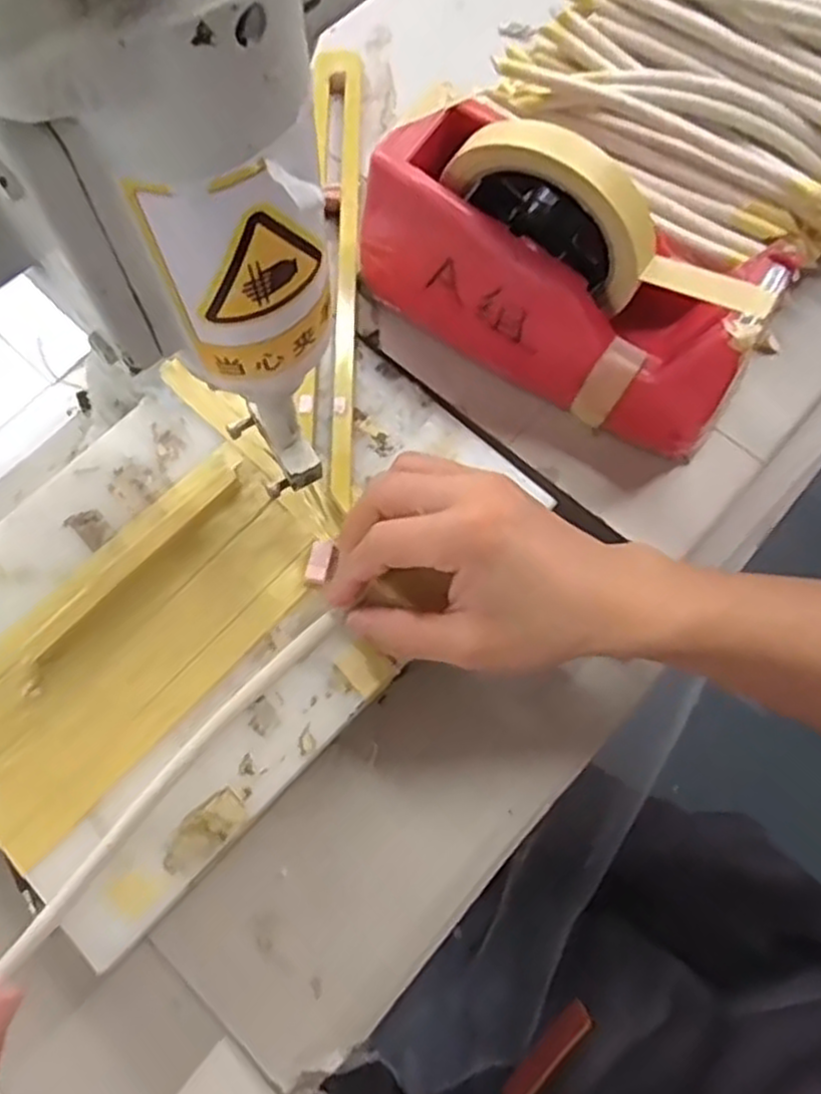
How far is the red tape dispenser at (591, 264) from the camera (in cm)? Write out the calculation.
Endpoints: (370, 159), (743, 364)
Actual size ≈ 20.1 cm
Size in the image = √((743 − 370)² + (364 − 159)²) = 426 px
Focal length ≈ 770 px
Distance from the camera = focal length × actual size / size in the image = 770 × 20.1 / 426 = 36.3 cm
